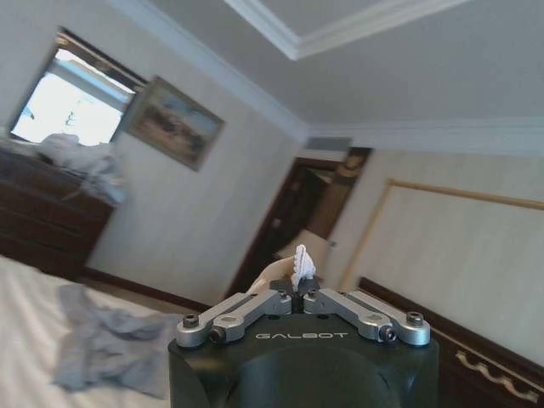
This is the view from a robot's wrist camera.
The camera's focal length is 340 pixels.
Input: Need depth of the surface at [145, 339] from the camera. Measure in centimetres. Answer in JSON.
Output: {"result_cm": 112.0}
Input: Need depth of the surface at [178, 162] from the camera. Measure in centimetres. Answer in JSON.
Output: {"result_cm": 343.6}
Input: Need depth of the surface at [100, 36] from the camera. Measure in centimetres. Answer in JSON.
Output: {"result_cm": 289.7}
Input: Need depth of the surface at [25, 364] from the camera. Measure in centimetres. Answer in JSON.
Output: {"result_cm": 83.7}
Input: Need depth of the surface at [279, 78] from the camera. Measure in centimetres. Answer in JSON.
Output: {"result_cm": 321.3}
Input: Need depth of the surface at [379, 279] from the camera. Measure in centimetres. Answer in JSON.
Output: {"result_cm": 242.2}
